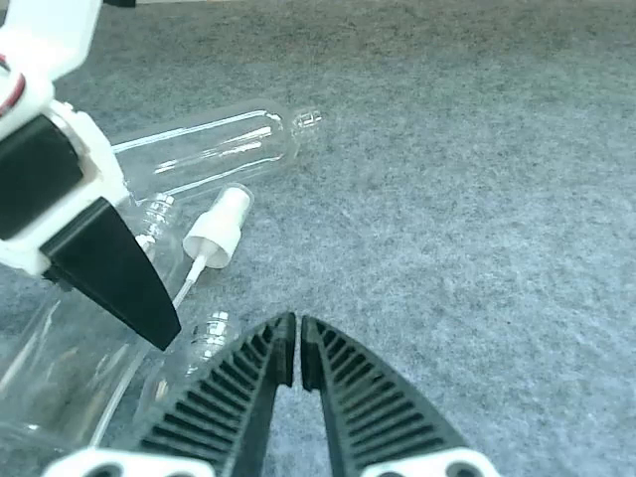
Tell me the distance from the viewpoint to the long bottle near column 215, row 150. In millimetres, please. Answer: 269 millimetres.
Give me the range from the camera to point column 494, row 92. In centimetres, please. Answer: 29.0 centimetres.
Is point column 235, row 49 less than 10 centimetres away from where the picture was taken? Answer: No.
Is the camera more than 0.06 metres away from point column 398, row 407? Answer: Yes.
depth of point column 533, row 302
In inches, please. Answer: 7.8 inches.
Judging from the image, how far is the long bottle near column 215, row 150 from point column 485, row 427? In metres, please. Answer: 0.204 metres.
